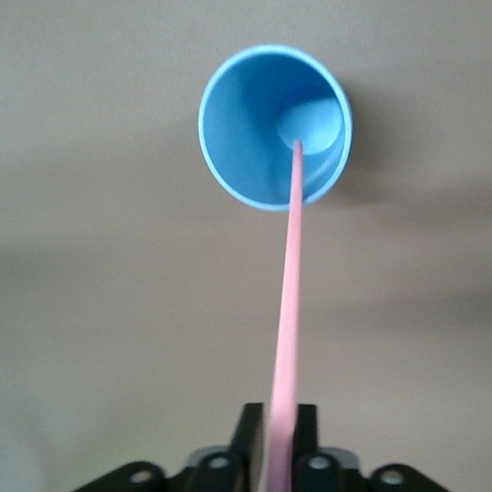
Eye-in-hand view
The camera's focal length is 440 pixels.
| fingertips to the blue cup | 21.7 centimetres |
